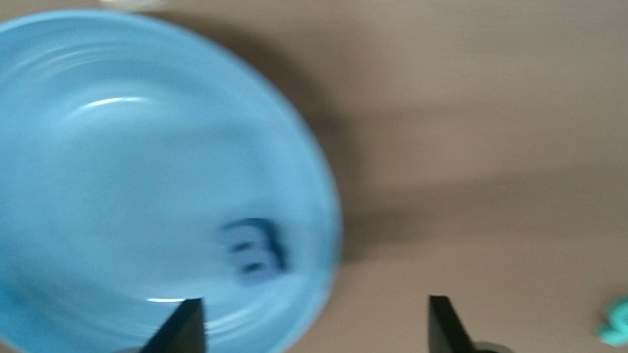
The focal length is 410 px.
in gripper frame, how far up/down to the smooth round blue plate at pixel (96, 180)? up 4.4 cm
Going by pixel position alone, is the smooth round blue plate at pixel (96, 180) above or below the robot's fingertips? above
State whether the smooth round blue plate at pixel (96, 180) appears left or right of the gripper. left
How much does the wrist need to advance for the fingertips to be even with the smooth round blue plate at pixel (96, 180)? around 4.5 cm
